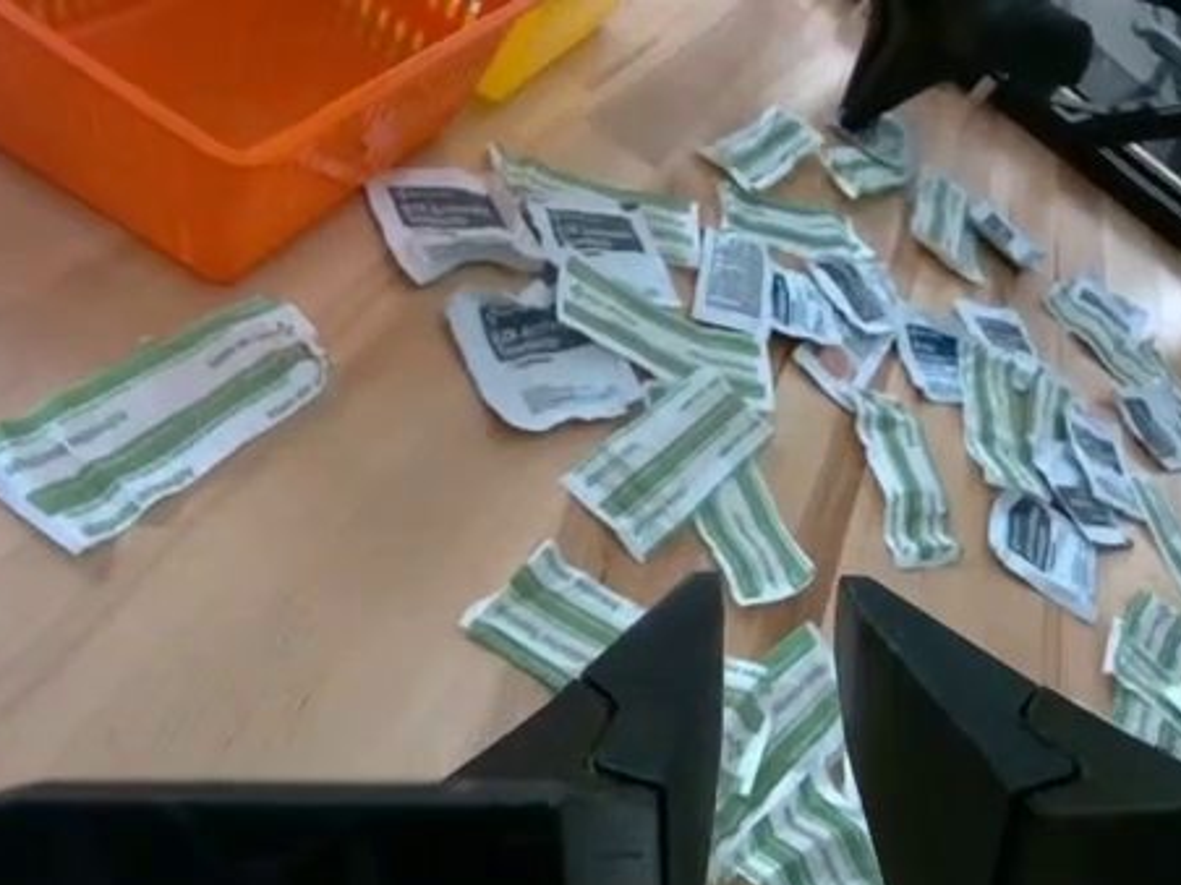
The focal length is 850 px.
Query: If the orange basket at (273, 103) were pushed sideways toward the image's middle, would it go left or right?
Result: right
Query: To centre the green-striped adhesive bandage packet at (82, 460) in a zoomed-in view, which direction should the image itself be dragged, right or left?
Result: right
